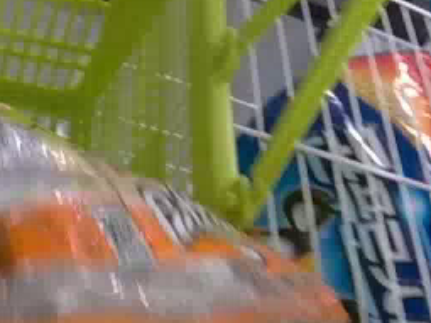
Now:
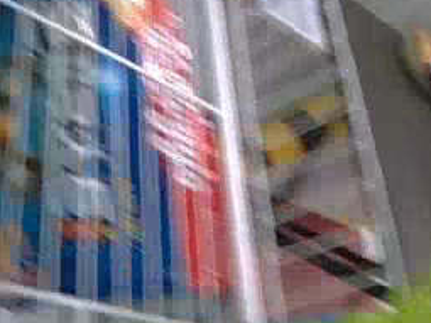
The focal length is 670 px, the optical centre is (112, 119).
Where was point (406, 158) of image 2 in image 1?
out of view
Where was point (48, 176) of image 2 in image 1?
out of view
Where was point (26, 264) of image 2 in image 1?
out of view
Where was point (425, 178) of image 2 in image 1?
out of view
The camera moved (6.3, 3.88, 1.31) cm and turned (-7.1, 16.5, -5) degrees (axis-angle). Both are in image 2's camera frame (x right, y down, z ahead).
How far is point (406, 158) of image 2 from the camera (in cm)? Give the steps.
Match in image 1: out of view, so can't triangulate
Estimated depth ~ 116.9 cm
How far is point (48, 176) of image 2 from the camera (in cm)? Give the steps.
Match in image 1: out of view, so can't triangulate
Estimated depth ~ 43.1 cm
